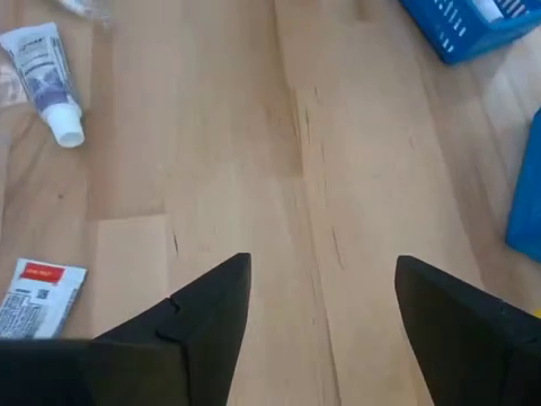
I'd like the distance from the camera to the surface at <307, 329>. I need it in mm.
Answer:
About 219 mm.
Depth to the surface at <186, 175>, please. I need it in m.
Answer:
The depth is 0.246 m.
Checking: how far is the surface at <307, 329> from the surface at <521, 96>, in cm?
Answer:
Best guess: 26.9 cm.
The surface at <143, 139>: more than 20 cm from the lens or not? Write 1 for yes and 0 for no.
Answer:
1
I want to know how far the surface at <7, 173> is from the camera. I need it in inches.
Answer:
I'd say 9.3 in.
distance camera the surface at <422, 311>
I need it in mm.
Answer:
Its depth is about 85 mm.
